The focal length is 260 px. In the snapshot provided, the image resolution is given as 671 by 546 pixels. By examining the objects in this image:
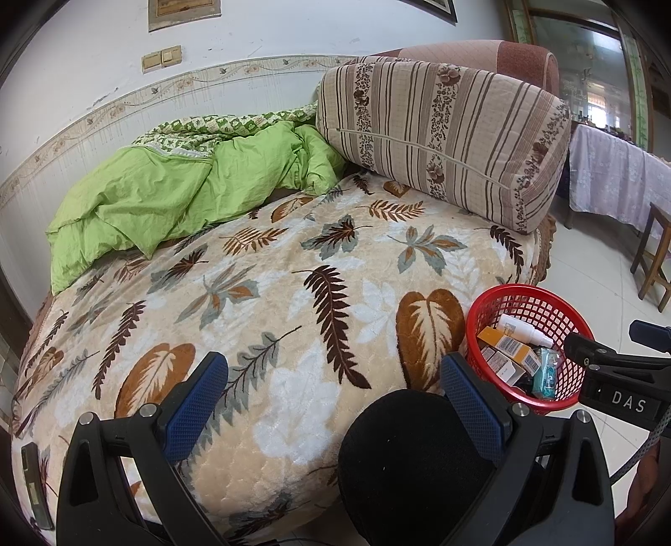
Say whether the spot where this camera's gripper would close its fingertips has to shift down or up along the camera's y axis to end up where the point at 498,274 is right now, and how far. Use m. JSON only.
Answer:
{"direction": "up", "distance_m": 0.043}

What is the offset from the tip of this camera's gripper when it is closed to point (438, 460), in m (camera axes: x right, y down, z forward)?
(0.070, 0.087, 0.002)

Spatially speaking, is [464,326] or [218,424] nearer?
[218,424]

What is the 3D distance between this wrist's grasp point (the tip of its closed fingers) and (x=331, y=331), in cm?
18.6

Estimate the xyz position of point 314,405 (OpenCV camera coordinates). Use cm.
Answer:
(-2.1, 12.9, 24.4)

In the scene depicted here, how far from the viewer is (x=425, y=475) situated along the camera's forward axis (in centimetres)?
12.7

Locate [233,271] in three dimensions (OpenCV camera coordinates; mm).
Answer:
(-194, -17, 468)

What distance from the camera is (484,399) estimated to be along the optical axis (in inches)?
2.91

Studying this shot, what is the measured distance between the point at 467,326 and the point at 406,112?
0.55 meters

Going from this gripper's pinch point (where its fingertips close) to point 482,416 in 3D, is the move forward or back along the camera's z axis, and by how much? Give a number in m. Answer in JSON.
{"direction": "back", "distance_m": 0.061}

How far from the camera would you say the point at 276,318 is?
0.34m

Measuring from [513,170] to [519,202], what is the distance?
6.4cm

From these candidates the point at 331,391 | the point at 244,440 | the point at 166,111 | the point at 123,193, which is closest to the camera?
the point at 244,440

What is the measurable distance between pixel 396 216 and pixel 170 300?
0.52 m

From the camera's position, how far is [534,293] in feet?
1.01

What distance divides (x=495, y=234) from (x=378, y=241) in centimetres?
25.0

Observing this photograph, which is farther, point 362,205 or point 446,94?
point 362,205

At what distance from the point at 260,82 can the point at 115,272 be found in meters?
0.95

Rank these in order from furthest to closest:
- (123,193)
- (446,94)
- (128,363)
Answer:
(123,193) > (446,94) > (128,363)

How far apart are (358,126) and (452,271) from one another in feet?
1.79

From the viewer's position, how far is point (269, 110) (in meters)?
0.94

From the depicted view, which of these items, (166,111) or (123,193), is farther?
(166,111)

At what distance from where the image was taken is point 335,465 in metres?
0.21

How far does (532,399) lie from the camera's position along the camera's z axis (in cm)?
18.0

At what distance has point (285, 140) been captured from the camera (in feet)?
2.49

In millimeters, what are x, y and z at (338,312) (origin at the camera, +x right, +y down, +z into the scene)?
(5, 43, 338)

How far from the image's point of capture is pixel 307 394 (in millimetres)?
252
